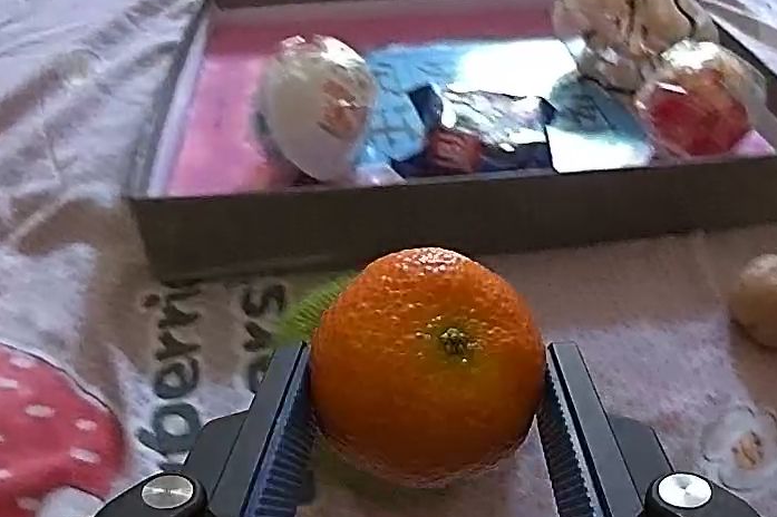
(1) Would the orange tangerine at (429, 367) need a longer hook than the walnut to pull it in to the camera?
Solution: no
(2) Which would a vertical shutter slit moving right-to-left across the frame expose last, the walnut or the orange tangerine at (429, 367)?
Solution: the orange tangerine
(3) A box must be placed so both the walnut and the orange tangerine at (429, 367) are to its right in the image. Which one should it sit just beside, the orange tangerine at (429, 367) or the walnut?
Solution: the orange tangerine
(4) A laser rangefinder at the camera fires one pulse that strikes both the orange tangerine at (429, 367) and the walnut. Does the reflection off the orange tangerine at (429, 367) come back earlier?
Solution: yes
